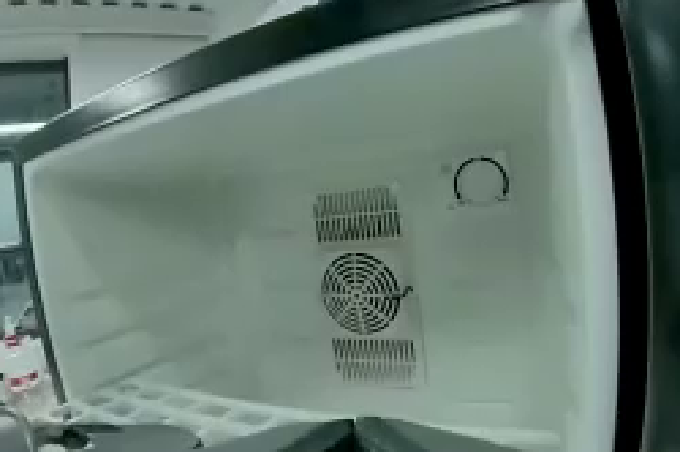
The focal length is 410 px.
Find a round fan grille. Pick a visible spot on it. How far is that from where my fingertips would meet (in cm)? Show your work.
Where the fingertips would meet: pixel (334, 416), depth ≈ 10.7 cm
Round fan grille: pixel (360, 292), depth ≈ 41.6 cm
Forward = object depth - fingertip depth = 41.6 - 10.7 = 30.9 cm
Right of the fingertips ≈ 0.8 cm
Down from the fingertips ≈ 1.9 cm
Distance = √(forward² + right² + down²) = √(30.9² + 0.8² + 1.9²) = 31.0 cm
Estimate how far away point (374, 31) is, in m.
0.162
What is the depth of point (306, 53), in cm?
17.6
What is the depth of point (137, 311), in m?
0.371
